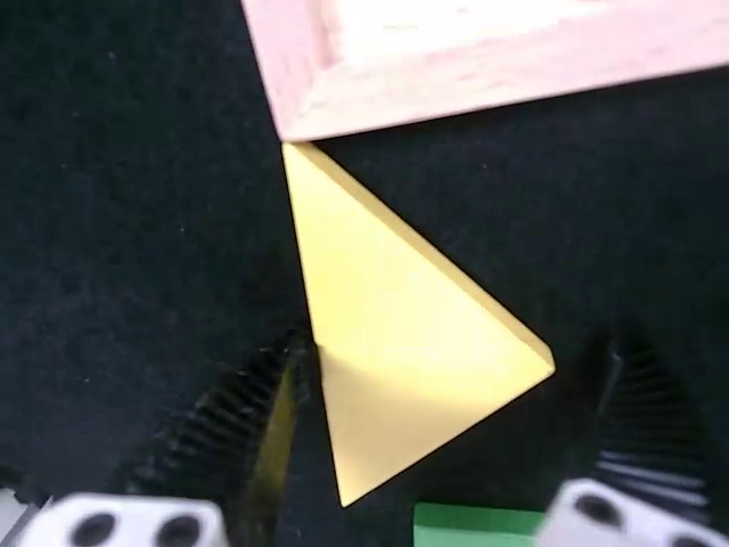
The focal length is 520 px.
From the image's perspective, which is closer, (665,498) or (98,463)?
(665,498)

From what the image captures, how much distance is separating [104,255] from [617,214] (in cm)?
11.1

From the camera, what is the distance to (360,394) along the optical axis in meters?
0.13

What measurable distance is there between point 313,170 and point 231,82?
0.02 m

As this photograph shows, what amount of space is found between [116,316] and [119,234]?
0.02 meters

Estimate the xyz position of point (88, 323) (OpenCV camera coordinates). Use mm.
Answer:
(-69, 15, 132)

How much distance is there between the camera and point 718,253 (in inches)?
4.01

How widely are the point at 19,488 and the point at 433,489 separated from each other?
140 millimetres

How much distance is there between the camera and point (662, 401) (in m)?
0.09

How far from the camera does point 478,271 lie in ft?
0.37

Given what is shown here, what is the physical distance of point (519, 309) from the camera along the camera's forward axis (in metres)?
0.12

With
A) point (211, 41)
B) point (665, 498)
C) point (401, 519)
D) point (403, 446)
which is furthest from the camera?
point (401, 519)

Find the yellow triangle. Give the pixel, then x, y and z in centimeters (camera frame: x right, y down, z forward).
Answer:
(393, 331), at (0.8, 1.5, 12.0)

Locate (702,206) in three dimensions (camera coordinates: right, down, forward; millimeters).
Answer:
(65, -11, 97)

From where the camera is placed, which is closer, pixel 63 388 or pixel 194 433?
pixel 194 433

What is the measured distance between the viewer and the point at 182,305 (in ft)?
0.41

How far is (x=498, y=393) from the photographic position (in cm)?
12.3

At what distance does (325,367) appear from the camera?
4.95 inches
